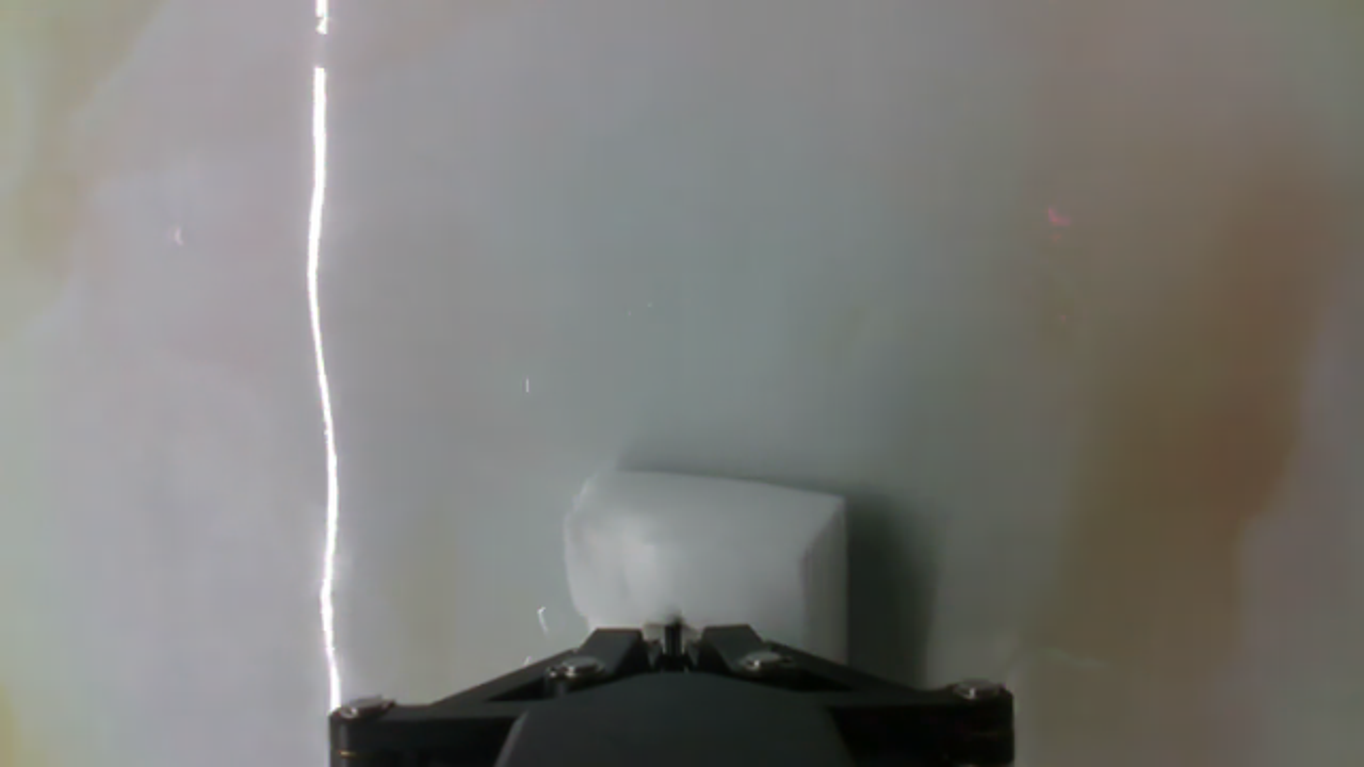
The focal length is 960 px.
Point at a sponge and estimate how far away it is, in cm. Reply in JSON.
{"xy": [700, 559], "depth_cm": 23.3}
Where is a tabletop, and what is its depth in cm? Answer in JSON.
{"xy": [855, 254], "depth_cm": 24.2}
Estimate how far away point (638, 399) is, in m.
0.264
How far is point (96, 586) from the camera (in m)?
0.331
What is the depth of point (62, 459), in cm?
32.8
